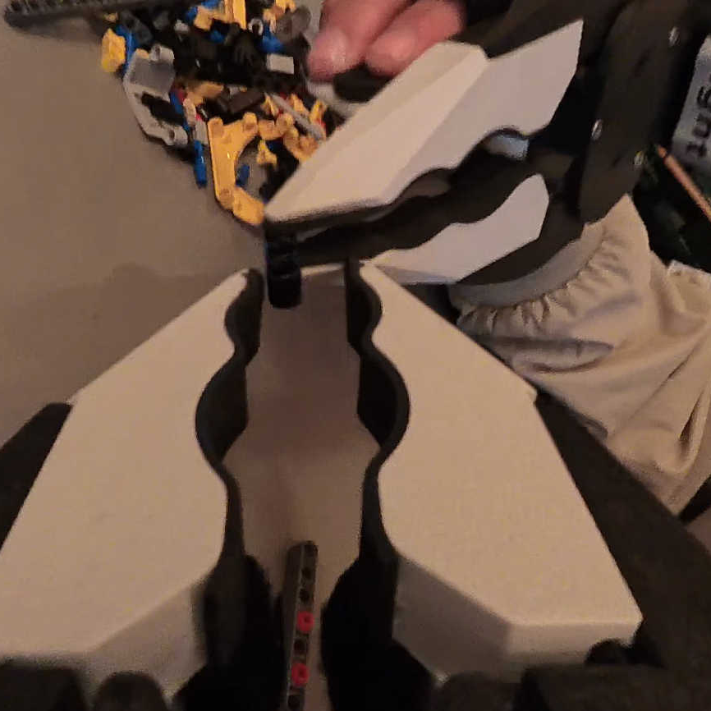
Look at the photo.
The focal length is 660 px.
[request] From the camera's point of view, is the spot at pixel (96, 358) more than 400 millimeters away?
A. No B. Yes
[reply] A. No
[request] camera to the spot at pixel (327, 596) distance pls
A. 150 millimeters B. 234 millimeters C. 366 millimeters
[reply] B. 234 millimeters
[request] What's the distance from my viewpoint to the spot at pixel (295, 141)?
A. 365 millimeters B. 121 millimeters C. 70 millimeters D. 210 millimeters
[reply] A. 365 millimeters
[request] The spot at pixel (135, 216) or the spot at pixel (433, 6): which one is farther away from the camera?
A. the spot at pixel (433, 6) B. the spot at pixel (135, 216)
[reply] B. the spot at pixel (135, 216)
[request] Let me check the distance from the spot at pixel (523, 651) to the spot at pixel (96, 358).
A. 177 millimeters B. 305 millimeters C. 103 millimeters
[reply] A. 177 millimeters
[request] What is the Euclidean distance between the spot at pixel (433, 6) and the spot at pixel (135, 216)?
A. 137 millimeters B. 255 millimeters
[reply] A. 137 millimeters
